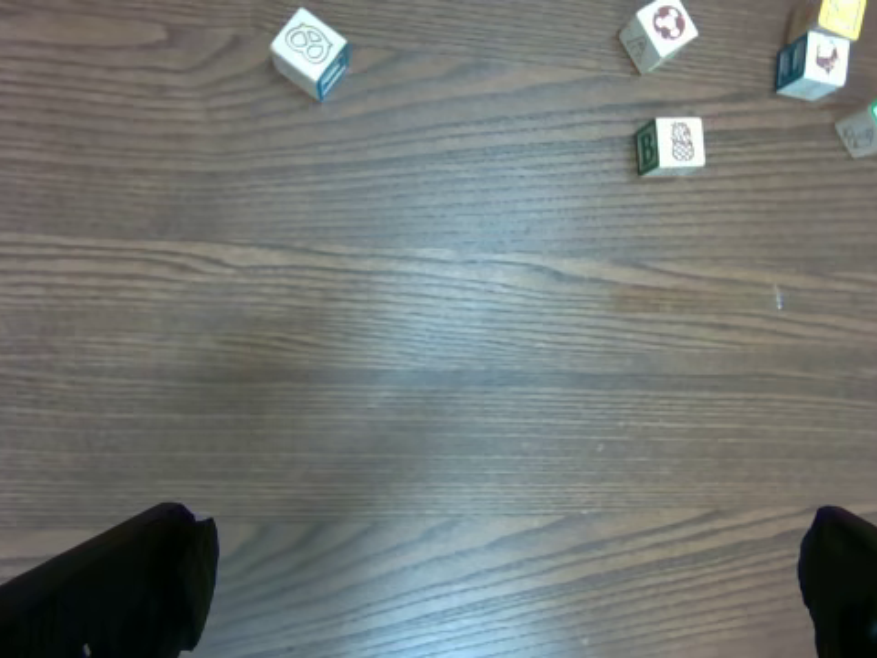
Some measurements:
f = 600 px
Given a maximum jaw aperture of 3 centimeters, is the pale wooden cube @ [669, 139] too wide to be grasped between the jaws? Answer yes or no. yes
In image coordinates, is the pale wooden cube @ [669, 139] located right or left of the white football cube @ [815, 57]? left
